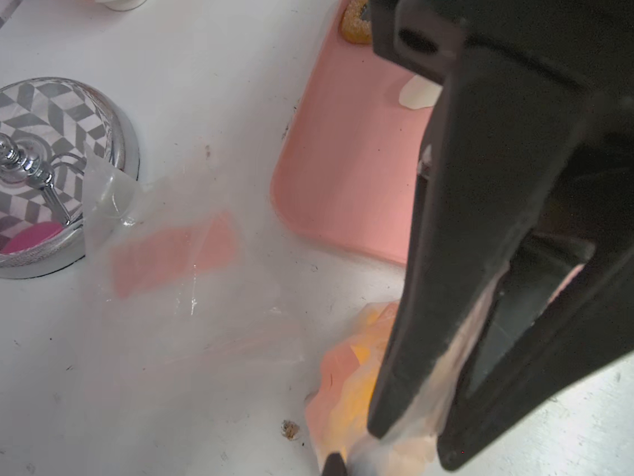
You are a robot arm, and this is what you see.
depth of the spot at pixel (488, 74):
2.2 inches
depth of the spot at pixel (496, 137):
2.4 inches
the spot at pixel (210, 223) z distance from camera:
10.8 inches
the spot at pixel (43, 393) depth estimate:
10.1 inches
